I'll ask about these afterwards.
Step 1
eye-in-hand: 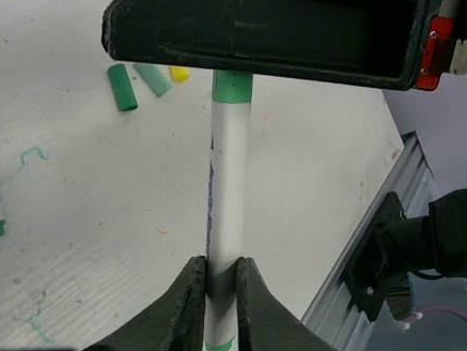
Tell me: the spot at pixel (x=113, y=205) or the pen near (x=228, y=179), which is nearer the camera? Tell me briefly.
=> Looks like the pen near (x=228, y=179).
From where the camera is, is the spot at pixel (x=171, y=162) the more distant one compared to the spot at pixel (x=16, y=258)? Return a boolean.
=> True
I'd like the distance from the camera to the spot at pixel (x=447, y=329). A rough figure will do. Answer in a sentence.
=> The depth is 616 mm.
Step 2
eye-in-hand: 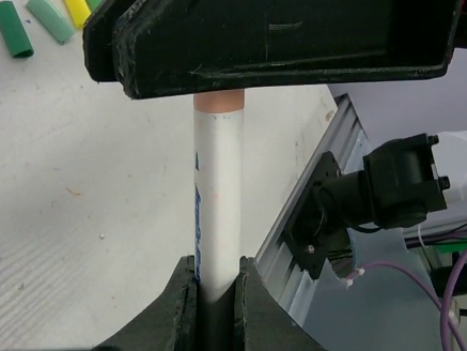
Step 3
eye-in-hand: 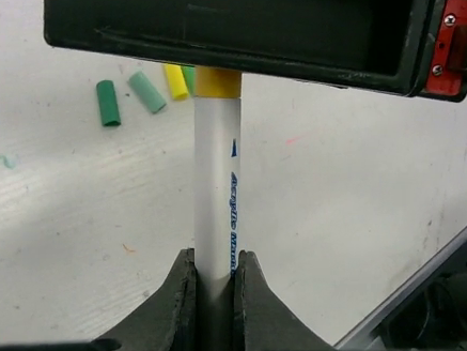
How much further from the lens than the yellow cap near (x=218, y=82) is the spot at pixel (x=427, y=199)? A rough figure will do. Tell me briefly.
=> Estimated 348 mm.
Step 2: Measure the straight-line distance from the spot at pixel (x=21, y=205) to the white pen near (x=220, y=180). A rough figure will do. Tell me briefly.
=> Approximately 171 mm.
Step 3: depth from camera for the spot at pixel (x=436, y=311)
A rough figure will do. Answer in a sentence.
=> I'd estimate 382 mm.
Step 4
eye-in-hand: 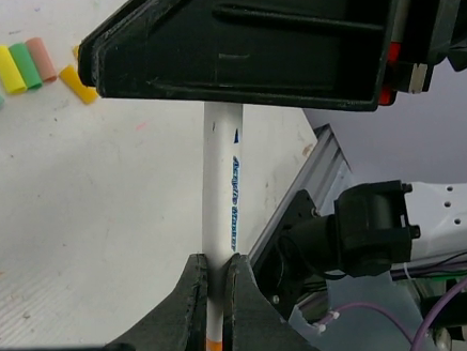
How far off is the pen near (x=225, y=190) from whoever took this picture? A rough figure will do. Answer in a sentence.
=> I'd say 129 mm.
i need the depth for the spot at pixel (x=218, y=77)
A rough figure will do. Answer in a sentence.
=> I'd estimate 115 mm.
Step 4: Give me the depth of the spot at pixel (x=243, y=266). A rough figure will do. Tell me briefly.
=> Maybe 126 mm.
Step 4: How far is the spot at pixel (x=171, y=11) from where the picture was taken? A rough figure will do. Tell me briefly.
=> 106 mm, roughly.
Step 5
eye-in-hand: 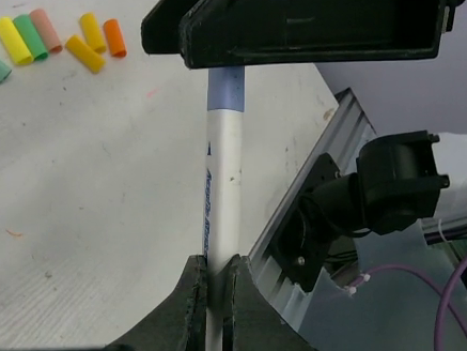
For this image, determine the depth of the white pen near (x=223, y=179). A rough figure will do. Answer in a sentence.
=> I'd estimate 132 mm.
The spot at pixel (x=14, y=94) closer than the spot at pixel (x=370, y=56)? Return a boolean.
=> False
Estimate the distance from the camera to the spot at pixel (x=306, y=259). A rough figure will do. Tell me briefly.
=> About 441 mm from the camera.
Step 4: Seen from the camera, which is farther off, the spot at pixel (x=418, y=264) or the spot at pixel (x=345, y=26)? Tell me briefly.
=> Farther: the spot at pixel (x=418, y=264)
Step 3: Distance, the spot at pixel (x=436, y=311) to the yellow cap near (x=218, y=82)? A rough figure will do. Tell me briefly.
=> Estimated: 373 mm.
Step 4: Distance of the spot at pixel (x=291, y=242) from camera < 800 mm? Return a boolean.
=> True
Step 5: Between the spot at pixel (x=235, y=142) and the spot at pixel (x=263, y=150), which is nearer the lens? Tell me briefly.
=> Going with the spot at pixel (x=235, y=142).
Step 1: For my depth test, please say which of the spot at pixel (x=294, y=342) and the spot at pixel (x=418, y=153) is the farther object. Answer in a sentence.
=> I'd go with the spot at pixel (x=418, y=153).
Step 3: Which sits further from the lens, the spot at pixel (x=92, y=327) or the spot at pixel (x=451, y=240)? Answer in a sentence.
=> The more distant is the spot at pixel (x=451, y=240).
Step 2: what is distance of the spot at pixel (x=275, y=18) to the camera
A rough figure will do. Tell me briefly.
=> About 90 mm.
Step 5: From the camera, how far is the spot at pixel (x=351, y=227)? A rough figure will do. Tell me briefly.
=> Roughly 433 mm.
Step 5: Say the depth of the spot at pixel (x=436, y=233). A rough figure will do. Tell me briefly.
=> Maybe 733 mm.
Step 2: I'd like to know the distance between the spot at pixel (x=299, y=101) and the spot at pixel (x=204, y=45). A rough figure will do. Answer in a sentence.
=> The distance is about 507 mm.
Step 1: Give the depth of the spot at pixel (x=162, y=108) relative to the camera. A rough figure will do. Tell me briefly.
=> 315 mm.
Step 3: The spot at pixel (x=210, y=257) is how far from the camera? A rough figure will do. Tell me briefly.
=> Around 113 mm.
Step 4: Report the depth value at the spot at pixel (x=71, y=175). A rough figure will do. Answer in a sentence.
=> It's roughly 306 mm from the lens.
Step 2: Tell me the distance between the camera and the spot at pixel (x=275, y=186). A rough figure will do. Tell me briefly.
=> Roughly 456 mm.
